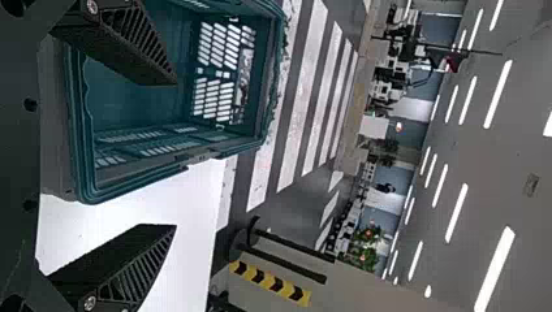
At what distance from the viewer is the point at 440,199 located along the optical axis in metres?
7.365

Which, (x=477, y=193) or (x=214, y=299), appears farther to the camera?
(x=477, y=193)

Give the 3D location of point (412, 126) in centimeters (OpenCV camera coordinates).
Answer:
(650.8, -134.3, 1347.8)

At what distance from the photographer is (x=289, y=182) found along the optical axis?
3748 mm

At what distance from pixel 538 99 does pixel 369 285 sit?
334.0 cm

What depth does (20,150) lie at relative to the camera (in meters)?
0.126

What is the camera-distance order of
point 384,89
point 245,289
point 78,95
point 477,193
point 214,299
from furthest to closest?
1. point 384,89
2. point 477,193
3. point 245,289
4. point 214,299
5. point 78,95

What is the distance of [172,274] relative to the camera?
1.917 ft

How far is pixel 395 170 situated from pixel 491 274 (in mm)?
10853

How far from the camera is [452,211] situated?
5.982 metres

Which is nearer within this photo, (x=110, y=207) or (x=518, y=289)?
(x=110, y=207)

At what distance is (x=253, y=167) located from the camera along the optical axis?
2.599 metres

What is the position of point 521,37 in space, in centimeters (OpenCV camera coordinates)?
(423.5, -203.9, 483.9)

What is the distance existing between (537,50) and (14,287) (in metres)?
5.848

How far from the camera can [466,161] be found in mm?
5998

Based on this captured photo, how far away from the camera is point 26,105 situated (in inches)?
5.09

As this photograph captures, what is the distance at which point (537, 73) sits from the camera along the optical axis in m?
3.889

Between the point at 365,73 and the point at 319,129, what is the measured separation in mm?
3082

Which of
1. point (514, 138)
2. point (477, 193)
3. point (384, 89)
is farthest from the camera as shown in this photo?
point (384, 89)

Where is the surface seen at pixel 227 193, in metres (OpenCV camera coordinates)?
(-0.394, 0.309, 2.273)

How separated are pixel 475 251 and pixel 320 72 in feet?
11.674

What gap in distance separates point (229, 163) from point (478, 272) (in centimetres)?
397.7

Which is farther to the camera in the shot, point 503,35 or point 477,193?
point 503,35
